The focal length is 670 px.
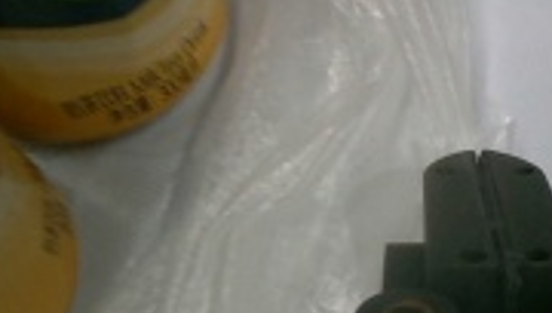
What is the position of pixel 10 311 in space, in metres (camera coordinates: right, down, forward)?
(-0.040, 0.024, 0.114)

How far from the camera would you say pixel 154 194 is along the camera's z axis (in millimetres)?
142

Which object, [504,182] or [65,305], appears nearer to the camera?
[504,182]

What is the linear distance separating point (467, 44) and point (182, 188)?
68 mm

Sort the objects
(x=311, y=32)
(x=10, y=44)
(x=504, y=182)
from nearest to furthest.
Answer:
1. (x=504, y=182)
2. (x=10, y=44)
3. (x=311, y=32)

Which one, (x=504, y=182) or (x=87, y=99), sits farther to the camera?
(x=87, y=99)

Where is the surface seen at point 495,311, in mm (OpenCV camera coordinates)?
(26, 18, 75)

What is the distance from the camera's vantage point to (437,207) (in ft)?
0.291

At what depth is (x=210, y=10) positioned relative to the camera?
0.476ft

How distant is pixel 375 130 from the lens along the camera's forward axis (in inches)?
5.09

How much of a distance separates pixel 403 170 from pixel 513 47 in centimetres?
4.9

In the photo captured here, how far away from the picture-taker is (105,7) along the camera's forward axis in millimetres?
122

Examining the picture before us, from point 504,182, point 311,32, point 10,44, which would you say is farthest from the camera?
point 311,32

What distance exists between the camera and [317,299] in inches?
4.24

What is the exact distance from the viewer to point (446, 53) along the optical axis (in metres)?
0.139

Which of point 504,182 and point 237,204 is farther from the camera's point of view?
point 237,204

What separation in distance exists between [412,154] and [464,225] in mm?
42

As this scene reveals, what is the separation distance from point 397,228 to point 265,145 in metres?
0.032

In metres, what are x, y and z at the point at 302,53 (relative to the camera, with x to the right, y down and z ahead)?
(0.006, -0.022, 0.146)

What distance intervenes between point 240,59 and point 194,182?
0.029 m

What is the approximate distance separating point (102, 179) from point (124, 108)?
0.63 inches

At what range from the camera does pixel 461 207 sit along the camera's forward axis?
3.47 inches

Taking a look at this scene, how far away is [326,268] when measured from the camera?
111 millimetres
